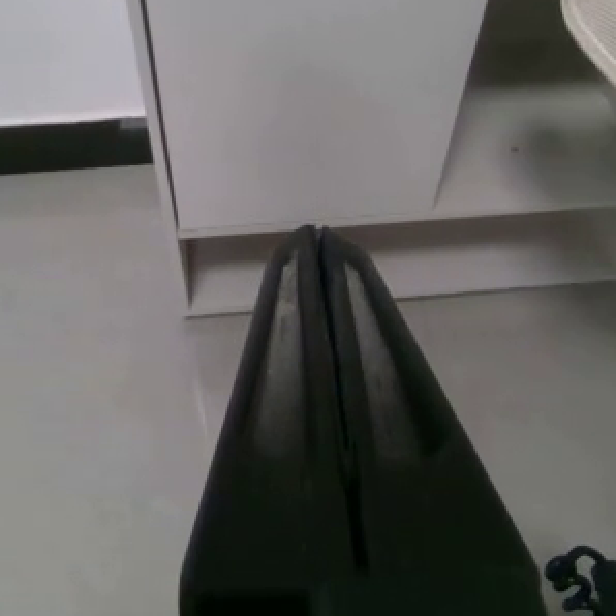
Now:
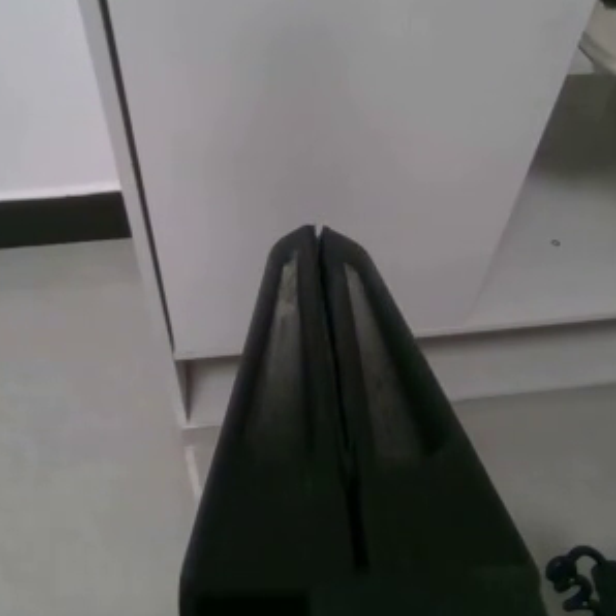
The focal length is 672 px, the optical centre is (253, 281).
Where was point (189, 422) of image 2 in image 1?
[191, 309]
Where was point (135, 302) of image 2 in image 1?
[144, 216]
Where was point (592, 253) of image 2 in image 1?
[542, 154]
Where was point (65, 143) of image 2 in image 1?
[82, 71]
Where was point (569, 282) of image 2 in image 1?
[521, 177]
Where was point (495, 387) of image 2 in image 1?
[462, 282]
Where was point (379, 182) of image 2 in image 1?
[351, 63]
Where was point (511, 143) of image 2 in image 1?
[458, 28]
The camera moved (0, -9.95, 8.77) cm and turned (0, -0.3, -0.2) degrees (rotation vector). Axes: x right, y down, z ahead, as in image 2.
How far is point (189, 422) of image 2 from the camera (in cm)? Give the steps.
In image 1: (191, 309)
Lens distortion: small
Without the rotation = (191, 309) rotated by (0, 0.3, 0.2) degrees = (194, 309)
Parallax in y = 309 - 422 = -113 px
Pixels from centre = 309 - 281 = 28 px
Depth = (focal length · move down - pixels from centre · move ahead) / parallax = (672 · (-9.95) - 28 · 8.77) / (-113) = (-6686.4 - 245.56) / (-113) = -6931.96 / (-113) = 61.3 cm
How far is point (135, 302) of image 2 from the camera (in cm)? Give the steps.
In image 1: (144, 216)
Lens distortion: small
Without the rotation = (144, 216) rotated by (0, 0.3, 0.2) degrees = (148, 216)
Parallax in y = 216 - 302 = -86 px
Pixels from centre = 216 - 281 = -65 px
Depth = (focal length · move down - pixels from centre · move ahead) / parallax = (672 · (-9.95) - (-65) · 8.77) / (-86) = (-6686.4 - (-570.05)) / (-86) = -6116.35 / (-86) = 71.1 cm
